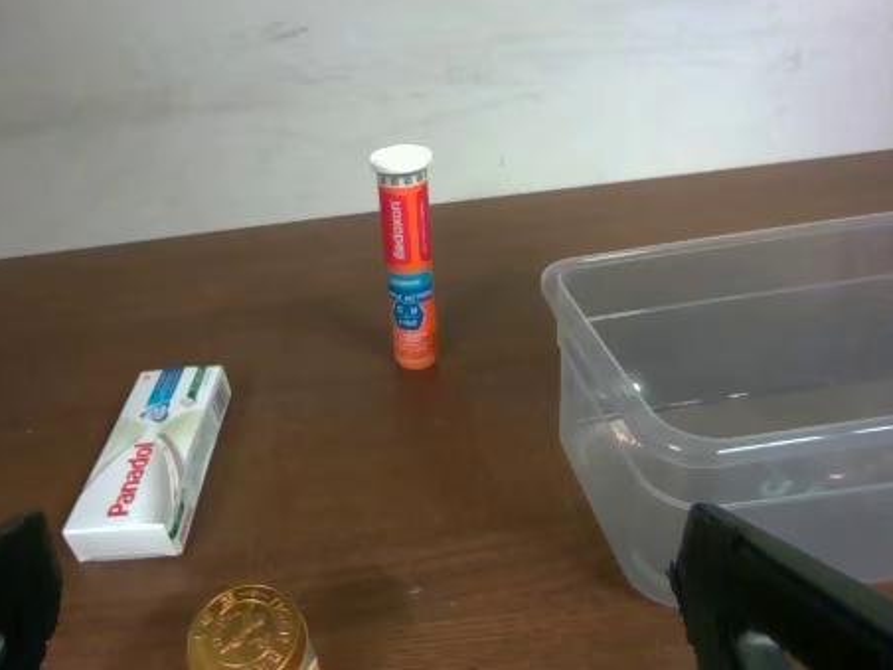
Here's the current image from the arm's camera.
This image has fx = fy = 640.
Suppose a coordinate system puts the white cap at <400, 159> at a lower x than the gold-lidded jar. Toward which image side, right or left, does x increase?
left
If the robot pushed the gold-lidded jar sideways toward the white cap at <400, 159>, would it push to the left or right, as seen by the camera?
right
When rendering a z-buffer whose values increase with distance from the camera, which has the larger value, the gold-lidded jar or the white cap at <400, 159>?
the white cap
A robot reported the white cap at <400, 159> as the more distant object compared with the gold-lidded jar. Was that report accurate?
yes
